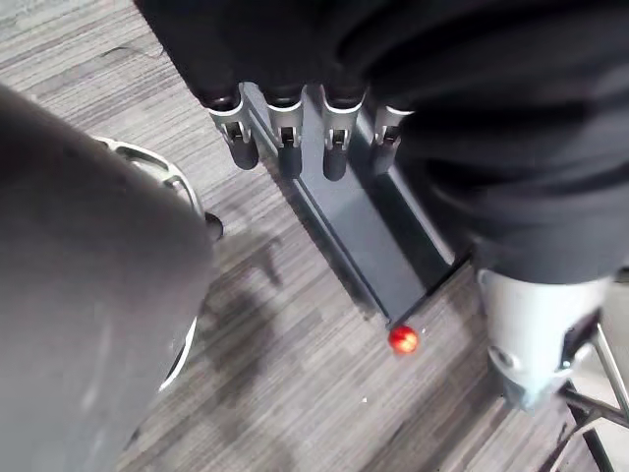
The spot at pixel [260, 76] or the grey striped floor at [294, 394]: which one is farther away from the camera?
The grey striped floor at [294, 394].
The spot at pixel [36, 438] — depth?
3.1 in.
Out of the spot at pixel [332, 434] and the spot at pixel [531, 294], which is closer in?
The spot at pixel [531, 294].
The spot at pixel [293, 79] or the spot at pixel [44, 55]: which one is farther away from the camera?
The spot at pixel [44, 55].
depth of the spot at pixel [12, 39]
18.7 in.
